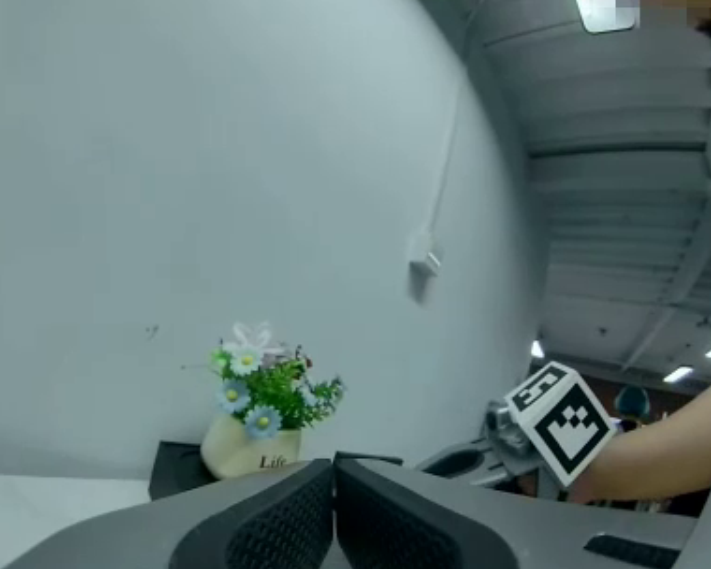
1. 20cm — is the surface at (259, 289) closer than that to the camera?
No
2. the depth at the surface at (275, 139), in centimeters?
It's roughly 42.8cm from the lens.
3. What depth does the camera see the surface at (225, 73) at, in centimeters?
It's roughly 35.9cm from the lens.
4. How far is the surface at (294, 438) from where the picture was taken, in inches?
It's about 11.9in away.
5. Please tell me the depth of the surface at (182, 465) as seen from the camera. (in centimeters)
25.4cm, roughly.
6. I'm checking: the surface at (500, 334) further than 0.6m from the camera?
Yes
